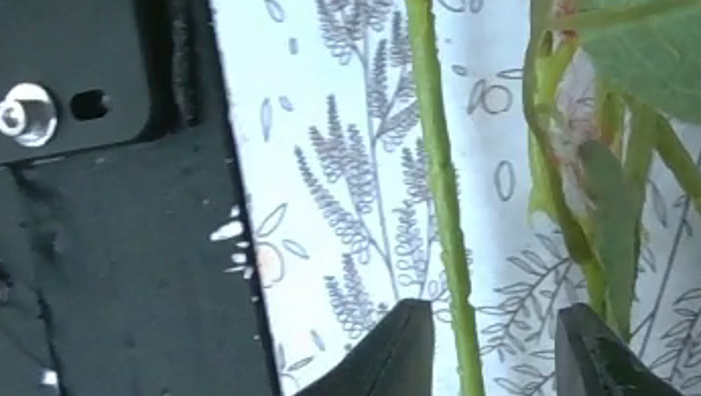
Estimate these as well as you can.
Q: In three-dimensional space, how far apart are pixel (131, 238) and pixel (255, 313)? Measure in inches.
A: 1.5 inches
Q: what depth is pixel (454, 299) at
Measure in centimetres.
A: 17.6 centimetres
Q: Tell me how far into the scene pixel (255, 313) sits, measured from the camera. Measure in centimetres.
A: 20.9 centimetres
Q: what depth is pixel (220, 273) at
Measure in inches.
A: 8.4 inches
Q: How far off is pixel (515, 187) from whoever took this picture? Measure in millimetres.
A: 177 millimetres
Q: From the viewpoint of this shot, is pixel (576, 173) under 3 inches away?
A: no
